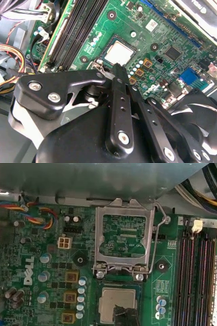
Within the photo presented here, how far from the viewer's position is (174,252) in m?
0.218

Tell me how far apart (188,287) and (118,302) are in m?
0.066

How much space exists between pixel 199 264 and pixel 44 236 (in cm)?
14.6

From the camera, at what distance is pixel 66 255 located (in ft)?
0.717

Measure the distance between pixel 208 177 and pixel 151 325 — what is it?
14.4cm

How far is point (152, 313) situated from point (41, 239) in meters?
0.125

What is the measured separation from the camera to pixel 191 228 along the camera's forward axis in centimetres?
20.6

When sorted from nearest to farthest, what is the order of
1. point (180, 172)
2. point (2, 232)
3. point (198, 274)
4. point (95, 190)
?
point (180, 172) < point (95, 190) < point (2, 232) < point (198, 274)

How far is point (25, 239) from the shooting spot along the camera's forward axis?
0.213m

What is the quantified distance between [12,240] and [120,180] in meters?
0.131

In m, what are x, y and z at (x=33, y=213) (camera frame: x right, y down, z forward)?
(-0.069, -0.029, 0.214)

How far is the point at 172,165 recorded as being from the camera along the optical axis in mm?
96

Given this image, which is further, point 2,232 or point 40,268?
point 40,268

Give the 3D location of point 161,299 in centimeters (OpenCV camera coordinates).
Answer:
(4.9, 5.1, 21.6)

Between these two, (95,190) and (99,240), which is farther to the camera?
(99,240)

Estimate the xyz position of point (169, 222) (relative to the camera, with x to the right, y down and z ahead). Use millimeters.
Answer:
(58, -21, 216)

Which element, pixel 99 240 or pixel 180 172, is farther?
pixel 99 240

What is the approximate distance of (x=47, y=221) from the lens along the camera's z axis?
0.697 ft

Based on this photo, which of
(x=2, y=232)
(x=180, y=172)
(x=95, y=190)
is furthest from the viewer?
(x=2, y=232)

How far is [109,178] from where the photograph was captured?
0.129 metres

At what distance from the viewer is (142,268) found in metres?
0.213

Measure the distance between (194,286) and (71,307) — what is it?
0.116 meters

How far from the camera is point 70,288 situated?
218 mm
